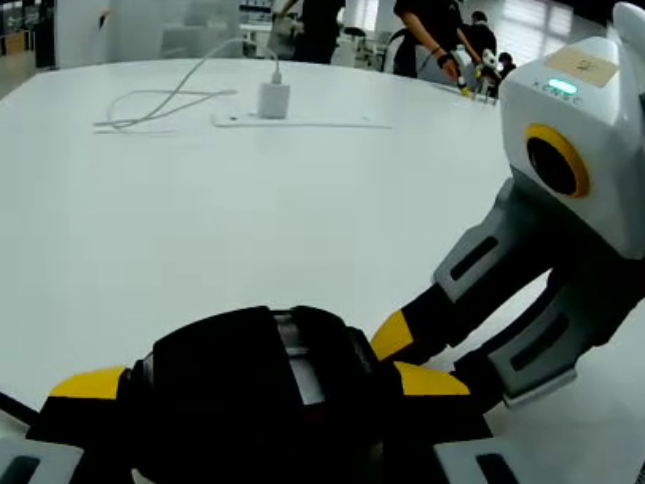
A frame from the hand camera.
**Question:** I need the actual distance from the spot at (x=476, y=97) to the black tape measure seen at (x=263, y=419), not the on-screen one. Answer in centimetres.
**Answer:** Close to 145 centimetres.

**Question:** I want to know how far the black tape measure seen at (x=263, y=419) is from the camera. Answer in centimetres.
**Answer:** 8 centimetres or so.

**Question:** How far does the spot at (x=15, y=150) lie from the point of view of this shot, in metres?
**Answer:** The camera is 0.28 metres from the spot at (x=15, y=150).

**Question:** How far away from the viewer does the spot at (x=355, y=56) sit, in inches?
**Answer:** 190 inches, roughly.

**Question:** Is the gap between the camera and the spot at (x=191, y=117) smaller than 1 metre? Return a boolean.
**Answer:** true

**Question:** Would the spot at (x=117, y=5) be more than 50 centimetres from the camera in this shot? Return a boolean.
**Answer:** true

